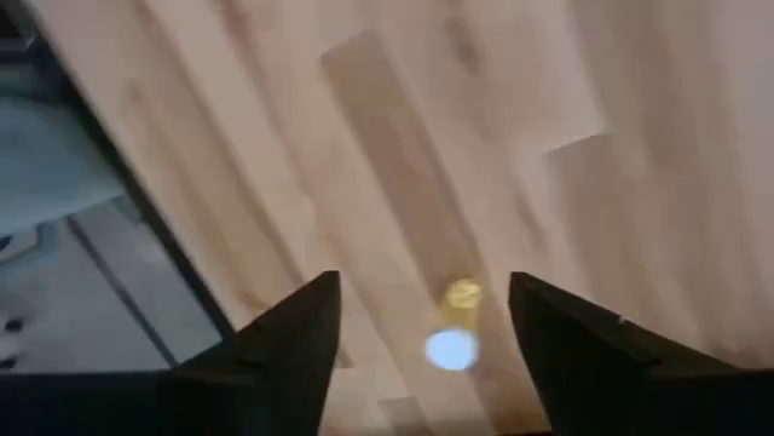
What is the lateral distance, with direction, from the gripper tips to the bottle at (454,333)?
[1] left: 25 mm
[2] right: 25 mm
-> [2]
In the wrist cam view, is the bottle at (454,333) up or down from where the gripper points, and by how much?
[1] up: 88 mm
[2] down: 88 mm
-> [2]
Compute the distance along the gripper's forward axis from the finger tips to the bottle at (454,333).
[1] 198 mm
[2] 96 mm
[3] 405 mm
[4] 831 mm
-> [2]
